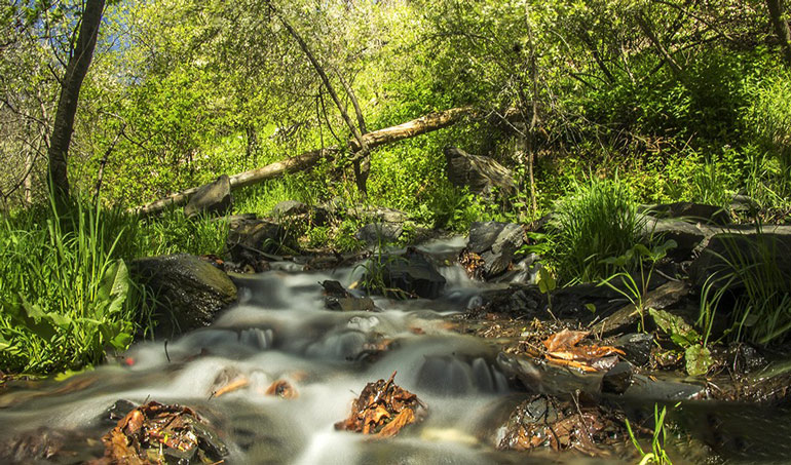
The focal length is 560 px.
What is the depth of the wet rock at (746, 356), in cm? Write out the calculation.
Edge pixels: (729, 362), (767, 362)
Physical size ≈ 24.2 cm
Size in the image = 767 - 729 = 38 px
Distance from the camera = focal length · physical size / size in the image = 560 · 24.2 / 38 = 356.6 cm
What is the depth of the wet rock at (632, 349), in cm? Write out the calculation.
Edge pixels: (615, 343), (653, 343)
Physical size ≈ 27.1 cm
Size in the image = 653 - 615 = 38 px
Distance from the camera = focal length · physical size / size in the image = 560 · 27.1 / 38 = 399.4 cm
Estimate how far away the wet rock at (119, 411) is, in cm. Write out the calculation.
Edge pixels: (103, 423), (131, 401)
Physical size ≈ 18.1 cm
Size in the image = √((131 - 103)² + (423 - 401)²) = 36 px
Distance from the camera = focal length · physical size / size in the image = 560 · 18.1 / 36 = 281.6 cm
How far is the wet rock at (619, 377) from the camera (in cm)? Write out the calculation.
Edge pixels: (620, 361), (620, 394)
Physical size ≈ 19.7 cm
Size in the image = 394 - 361 = 33 px
Distance from the camera = focal length · physical size / size in the image = 560 · 19.7 / 33 = 334.3 cm
